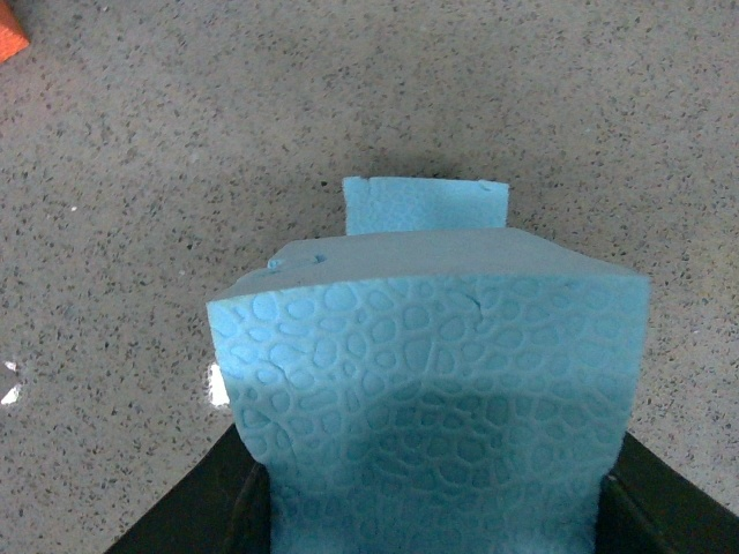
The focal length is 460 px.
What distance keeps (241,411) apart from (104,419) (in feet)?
0.62

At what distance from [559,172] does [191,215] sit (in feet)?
0.59

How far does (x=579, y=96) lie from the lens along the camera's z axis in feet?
0.74

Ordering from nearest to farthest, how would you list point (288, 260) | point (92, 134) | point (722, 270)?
point (288, 260) → point (92, 134) → point (722, 270)

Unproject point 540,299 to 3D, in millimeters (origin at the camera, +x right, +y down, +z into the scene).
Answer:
(23, 2, 62)

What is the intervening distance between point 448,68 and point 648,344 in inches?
6.71

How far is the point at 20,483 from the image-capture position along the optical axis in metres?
0.21

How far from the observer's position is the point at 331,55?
0.718ft

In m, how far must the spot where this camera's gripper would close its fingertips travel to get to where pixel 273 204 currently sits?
0.14

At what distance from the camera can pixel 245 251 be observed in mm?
218

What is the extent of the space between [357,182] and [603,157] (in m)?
0.14

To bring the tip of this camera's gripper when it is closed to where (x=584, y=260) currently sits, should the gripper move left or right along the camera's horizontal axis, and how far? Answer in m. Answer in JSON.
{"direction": "right", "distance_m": 0.023}

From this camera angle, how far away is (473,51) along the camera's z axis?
22.3 cm

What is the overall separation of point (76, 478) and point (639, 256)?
294mm

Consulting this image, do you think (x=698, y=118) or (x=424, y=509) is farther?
(x=698, y=118)

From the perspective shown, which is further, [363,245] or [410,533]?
[363,245]

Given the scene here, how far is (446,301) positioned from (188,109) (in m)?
0.20

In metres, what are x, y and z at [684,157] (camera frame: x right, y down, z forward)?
(0.159, -0.064, 0.231)

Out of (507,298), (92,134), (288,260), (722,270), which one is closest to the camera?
(507,298)

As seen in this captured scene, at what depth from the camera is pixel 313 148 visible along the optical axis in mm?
220

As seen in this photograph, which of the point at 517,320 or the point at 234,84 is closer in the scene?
the point at 517,320

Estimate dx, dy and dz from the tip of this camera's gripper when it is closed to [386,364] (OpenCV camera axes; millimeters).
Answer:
(-8, -7, -38)

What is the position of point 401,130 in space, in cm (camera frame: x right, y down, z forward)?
(1.6, -7.4, 22.2)

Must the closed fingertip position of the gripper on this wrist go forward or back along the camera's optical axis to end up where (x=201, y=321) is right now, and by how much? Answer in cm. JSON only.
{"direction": "forward", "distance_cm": 11.5}

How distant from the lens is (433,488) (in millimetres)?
67

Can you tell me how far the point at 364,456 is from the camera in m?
0.07

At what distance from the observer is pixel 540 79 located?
225 millimetres
